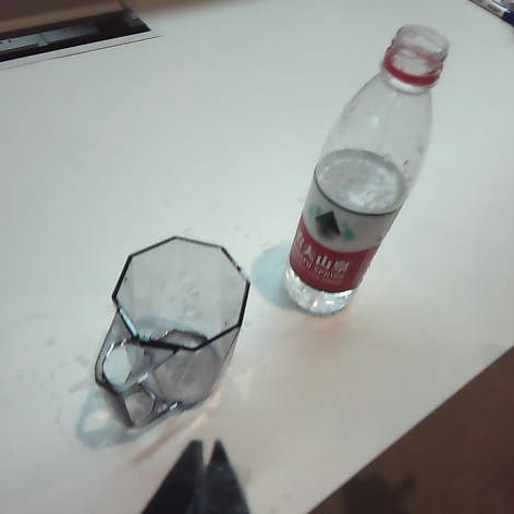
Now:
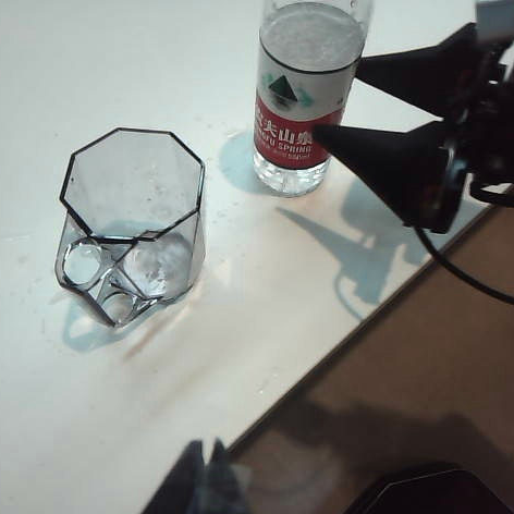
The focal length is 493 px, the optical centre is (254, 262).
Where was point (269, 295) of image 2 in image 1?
[287, 414]
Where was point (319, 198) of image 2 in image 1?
[344, 321]
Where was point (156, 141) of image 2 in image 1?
[207, 253]
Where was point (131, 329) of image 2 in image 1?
[145, 430]
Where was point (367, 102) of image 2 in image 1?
[394, 236]
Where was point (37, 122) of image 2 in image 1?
[86, 211]
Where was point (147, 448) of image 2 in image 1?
out of view
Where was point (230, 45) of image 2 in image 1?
[272, 166]
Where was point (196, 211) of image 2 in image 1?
[238, 326]
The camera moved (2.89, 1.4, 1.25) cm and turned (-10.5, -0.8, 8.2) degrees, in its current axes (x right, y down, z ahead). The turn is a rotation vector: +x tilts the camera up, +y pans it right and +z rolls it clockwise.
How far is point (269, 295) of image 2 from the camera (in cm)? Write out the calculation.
In image 1: (287, 414)
Lens distortion: small
Corrected for the turn = (287, 414) rotated by (10.5, 0.8, -8.2) degrees = (307, 313)
Parallax in x = 307 - 269 = 38 px
Pixels from centre = 307 - 254 = 53 px
Depth = (focal length * move right - pixels from centre * move ahead) / parallax = (493 * 2.89 - 53 * 1.25) / 38 = (1424.77 - 66.25) / 38 = 1358.52 / 38 = 35.8 cm
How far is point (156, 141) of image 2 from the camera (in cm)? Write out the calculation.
In image 1: (207, 253)
Lens distortion: small
Corrected for the turn = (207, 253) rotated by (10.5, 0.8, -8.2) degrees = (206, 168)
Parallax in x = 206 - 156 = 50 px
Pixels from centre = 206 - 254 = -48 px
Depth = (focal length * move right - pixels from centre * move ahead) / parallax = (493 * 2.89 - (-48) * 1.25) / 50 = (1424.77 - (-60)) / 50 = 1484.77 / 50 = 29.7 cm
